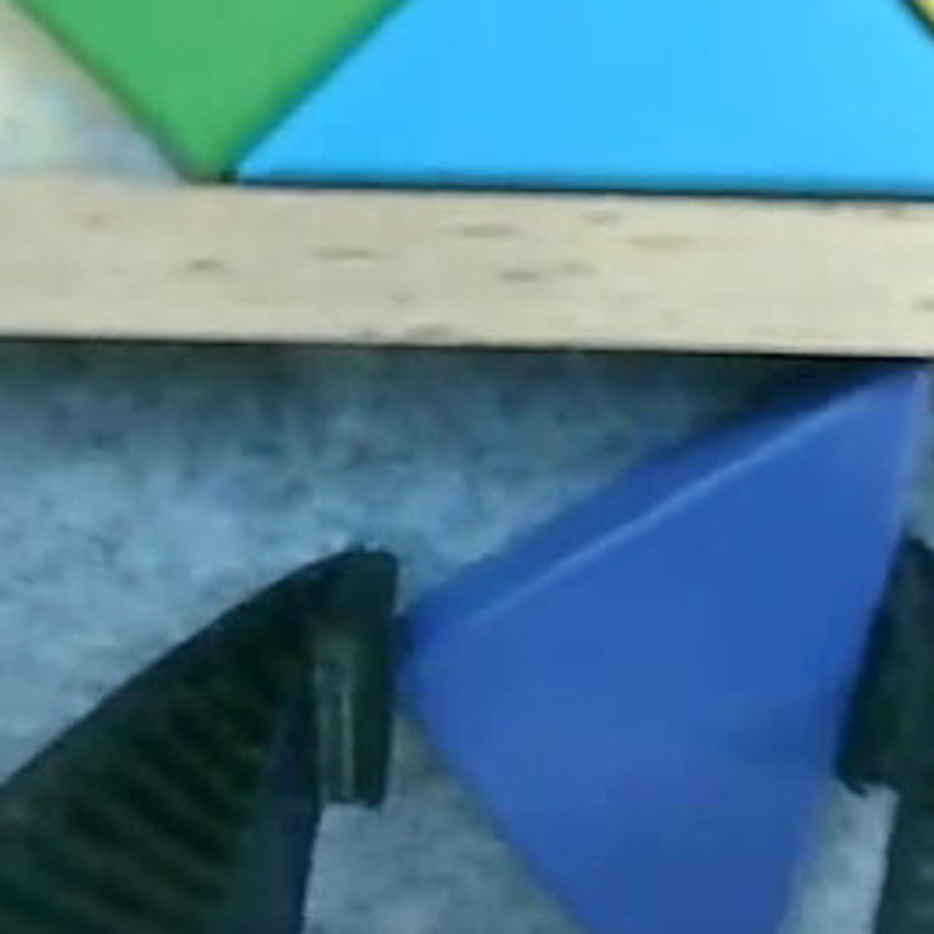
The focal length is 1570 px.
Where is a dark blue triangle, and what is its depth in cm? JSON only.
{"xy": [627, 683], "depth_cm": 10.6}
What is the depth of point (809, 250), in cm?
9.0
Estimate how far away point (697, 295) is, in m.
0.091
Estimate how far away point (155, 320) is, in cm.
9.1
